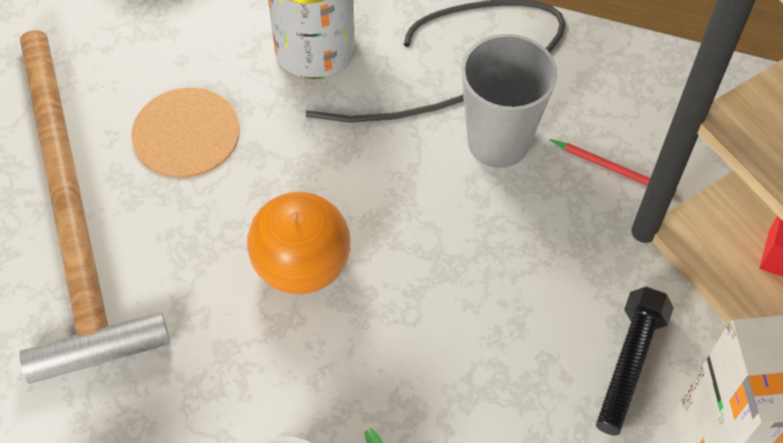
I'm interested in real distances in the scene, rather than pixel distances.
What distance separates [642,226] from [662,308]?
3.13 inches

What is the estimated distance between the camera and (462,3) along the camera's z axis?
1066 millimetres

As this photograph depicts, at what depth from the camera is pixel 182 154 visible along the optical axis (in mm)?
971

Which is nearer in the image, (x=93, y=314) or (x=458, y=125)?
(x=93, y=314)

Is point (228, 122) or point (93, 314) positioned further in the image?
point (228, 122)

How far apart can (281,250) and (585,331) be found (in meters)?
0.25

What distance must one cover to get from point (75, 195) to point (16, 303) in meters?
0.10

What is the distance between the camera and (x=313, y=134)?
987mm

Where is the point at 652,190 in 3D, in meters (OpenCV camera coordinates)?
(0.203, -0.024, 0.872)

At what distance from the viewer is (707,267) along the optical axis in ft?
2.98

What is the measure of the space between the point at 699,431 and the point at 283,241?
1.089 feet

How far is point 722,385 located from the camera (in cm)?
72.7

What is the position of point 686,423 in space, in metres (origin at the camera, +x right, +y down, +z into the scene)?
(0.213, 0.146, 0.810)

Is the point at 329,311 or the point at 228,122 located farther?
the point at 228,122

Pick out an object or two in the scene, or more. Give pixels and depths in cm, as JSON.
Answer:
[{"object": "hammer", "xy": [74, 244], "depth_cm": 90.0}, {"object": "pen", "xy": [603, 162], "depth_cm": 96.5}]

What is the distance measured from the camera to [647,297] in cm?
87.2

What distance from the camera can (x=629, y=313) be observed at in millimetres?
885

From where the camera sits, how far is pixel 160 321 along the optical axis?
2.836 feet
